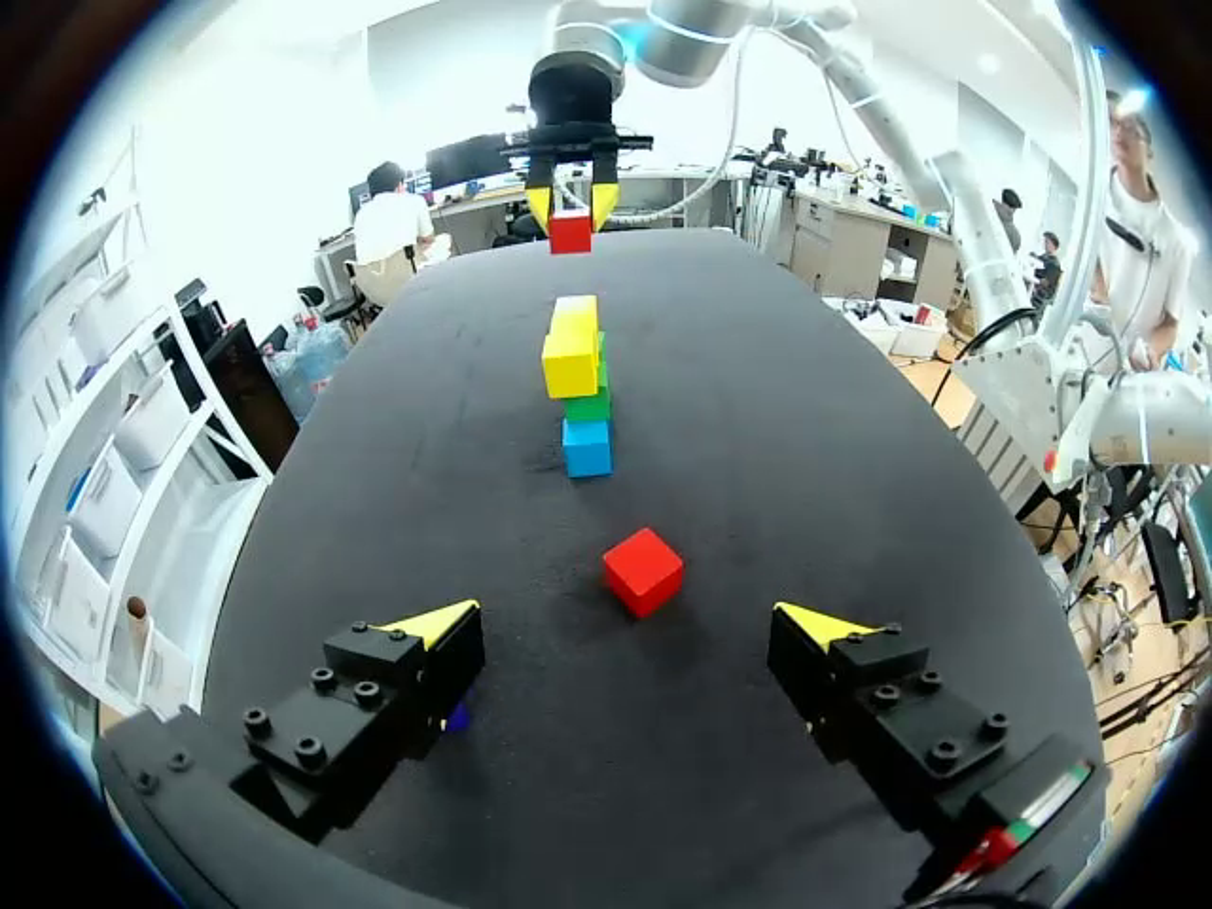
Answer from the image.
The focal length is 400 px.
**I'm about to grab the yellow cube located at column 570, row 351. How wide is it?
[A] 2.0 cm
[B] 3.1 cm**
[B]

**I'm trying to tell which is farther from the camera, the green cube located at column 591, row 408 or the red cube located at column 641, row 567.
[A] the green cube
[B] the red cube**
[A]

